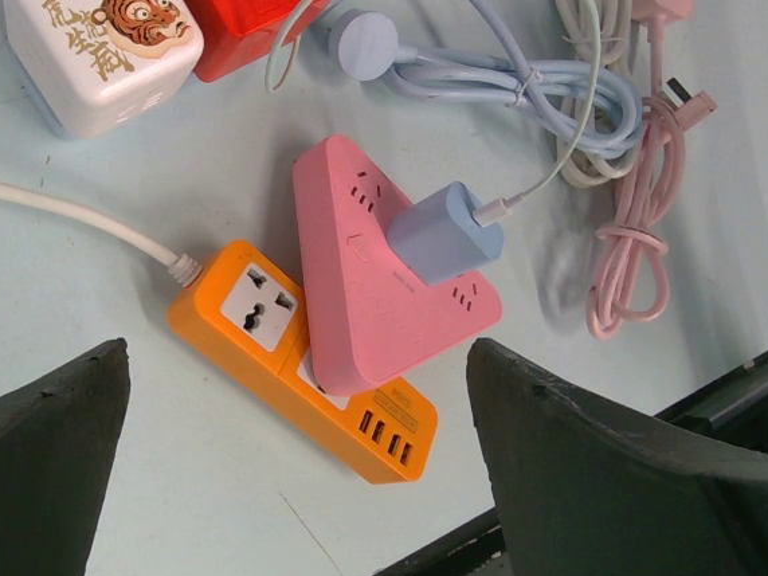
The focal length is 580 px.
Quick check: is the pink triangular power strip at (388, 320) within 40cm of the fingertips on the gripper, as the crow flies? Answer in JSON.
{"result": true}

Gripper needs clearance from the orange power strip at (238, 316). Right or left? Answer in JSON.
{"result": "right"}

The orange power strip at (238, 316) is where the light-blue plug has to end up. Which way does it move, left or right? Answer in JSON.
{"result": "left"}

